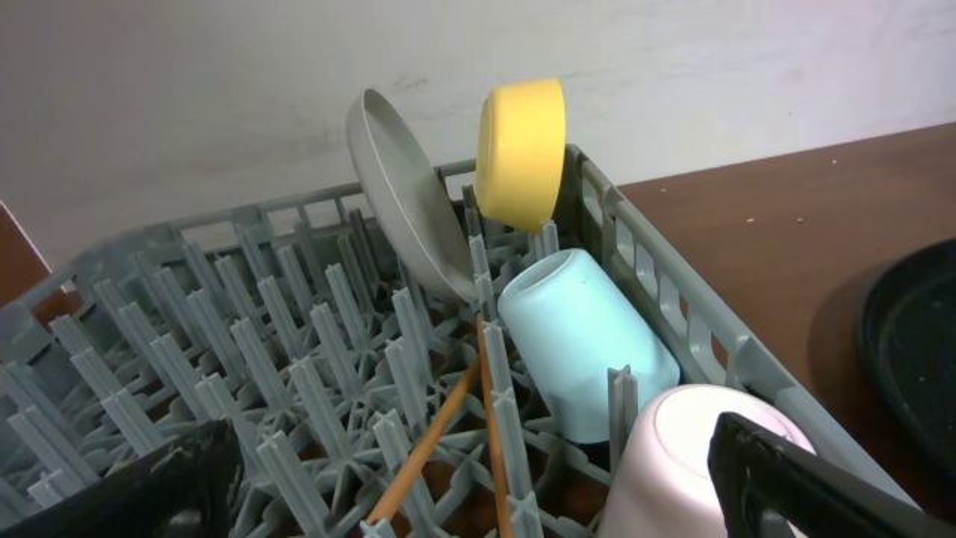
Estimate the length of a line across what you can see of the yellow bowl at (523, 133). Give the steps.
Physical span ≈ 10.3 cm
Edge pixels: (513, 226), (527, 83)
Apparent span = √((527 − 513)² + (226 − 83)²) = 144 px
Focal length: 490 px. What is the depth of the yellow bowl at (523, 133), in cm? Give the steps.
Depth = focal length × physical span / apparent span = 490 × 10.3 / 144 = 35.0 cm
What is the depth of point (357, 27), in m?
0.521
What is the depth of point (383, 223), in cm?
31.2
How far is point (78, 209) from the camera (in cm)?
59.7
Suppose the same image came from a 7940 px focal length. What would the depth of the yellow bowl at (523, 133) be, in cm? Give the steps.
Depth = focal length × physical span / apparent span = 7940 × 10.3 / 144 = 567.9 cm
